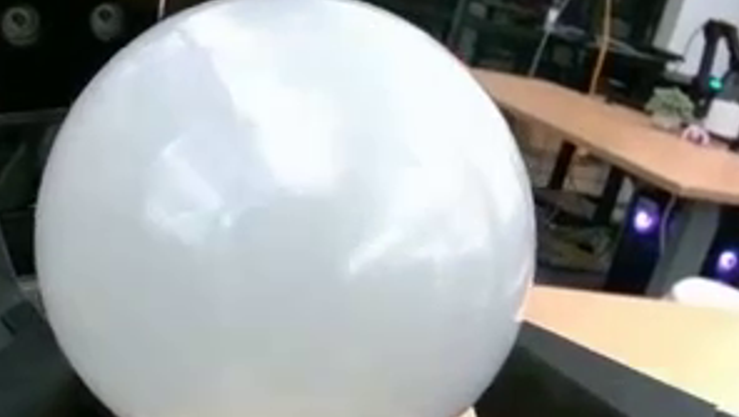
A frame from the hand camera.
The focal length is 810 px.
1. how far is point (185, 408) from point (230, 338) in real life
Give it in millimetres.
9 millimetres
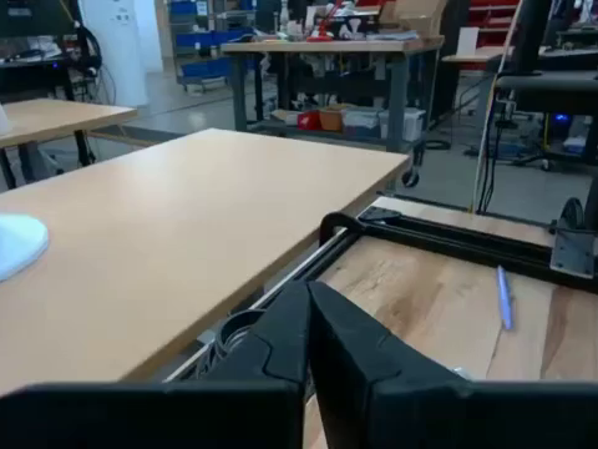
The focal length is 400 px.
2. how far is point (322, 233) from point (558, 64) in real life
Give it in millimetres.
573 millimetres
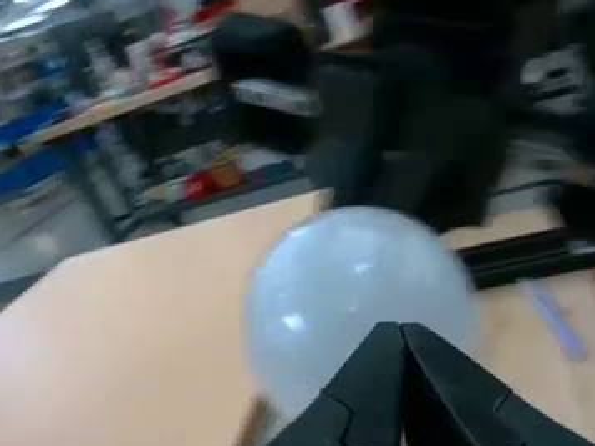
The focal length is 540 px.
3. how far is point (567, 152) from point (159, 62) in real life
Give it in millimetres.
2418 millimetres
